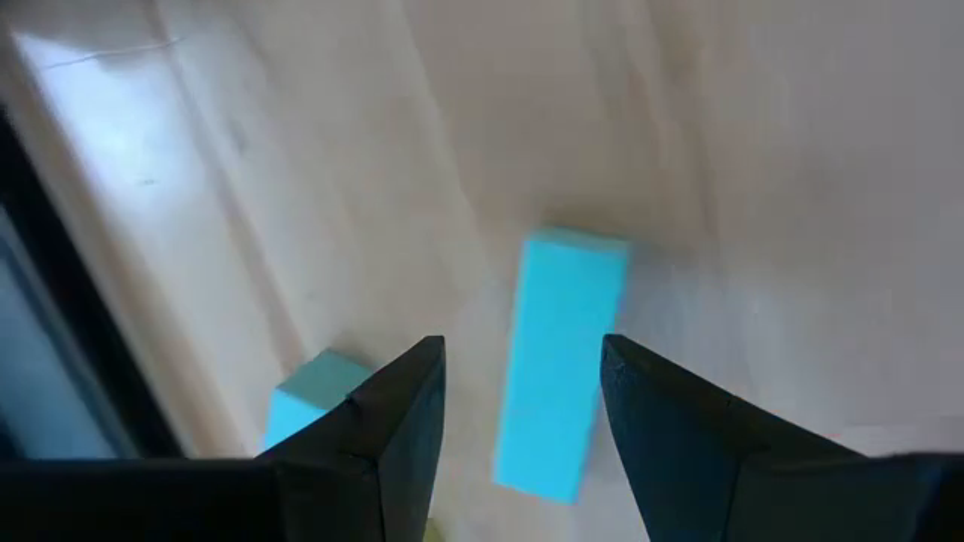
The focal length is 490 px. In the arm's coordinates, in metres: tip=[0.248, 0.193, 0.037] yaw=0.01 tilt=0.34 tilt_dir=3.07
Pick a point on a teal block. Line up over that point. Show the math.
Teal block: at (561, 362)
Going straight down, the gripper lands at: (555, 315)
Gap right in the image ~ 0.002 m
Gap up in the image ~ -0.014 m
Image right, in the arm's axes = (cos(yaw), sin(yaw)) = (cos(0.01), sin(0.01)) = (1.000, 0.010)
Image up, in the arm's axes = (-sin(yaw), cos(yaw)) = (-0.010, 1.000)
Move = gap right * image right + gap up * image up = 0.002 * (1.000, 0.010) + (-0.014) * (-0.010, 1.000) = (0.002, -0.014) m
New position = tip + move = (0.248, 0.193) + (0.002, -0.014) = (0.250, 0.179) m
Length of the move = sqrt(0.002**2 + (-0.014)**2) = 0.014 m
Lined up before the move (within 0.02 m)? 0.014 < 0.02, so yes
